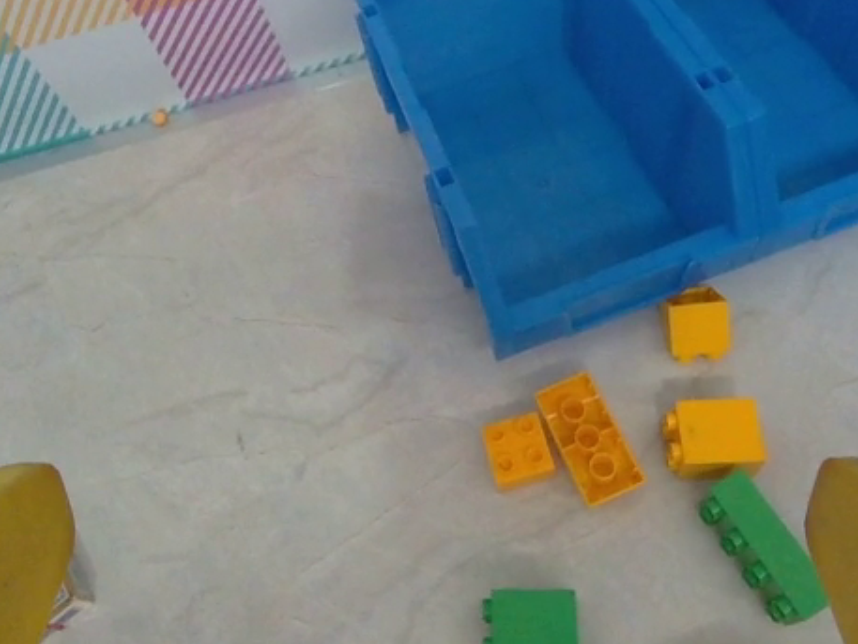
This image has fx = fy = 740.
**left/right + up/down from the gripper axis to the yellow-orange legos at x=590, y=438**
right 84 mm and down 200 mm

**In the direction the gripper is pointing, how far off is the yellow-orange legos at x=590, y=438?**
230 mm

